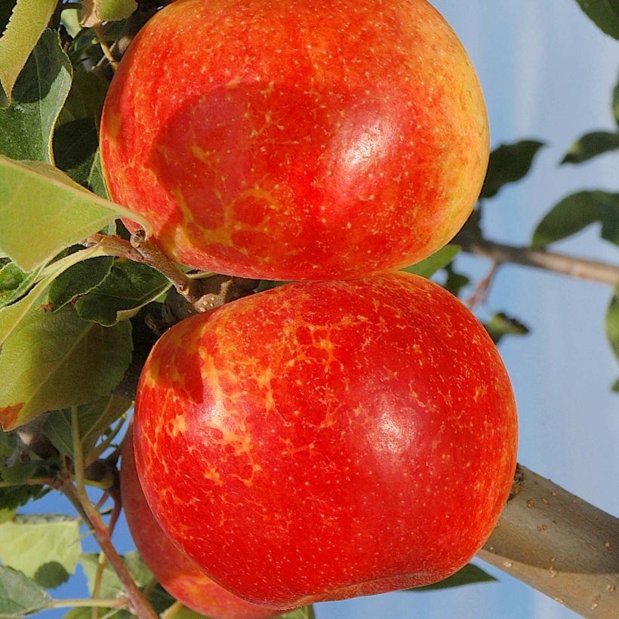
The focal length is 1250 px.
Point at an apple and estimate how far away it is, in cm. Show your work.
Pixel: (327, 438)
Edge pixels: (137, 460), (515, 417)
Size in pixels = sqrt((515 - 137)^2 + (460 - 417)^2) = 380 px
True size ≈ 7.8 cm
Distance = focal length * true size / size in pixels = 1250 * 7.8 / 380 = 25.7 cm
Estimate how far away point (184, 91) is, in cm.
23.7
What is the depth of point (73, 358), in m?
0.29
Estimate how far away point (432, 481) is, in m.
0.26
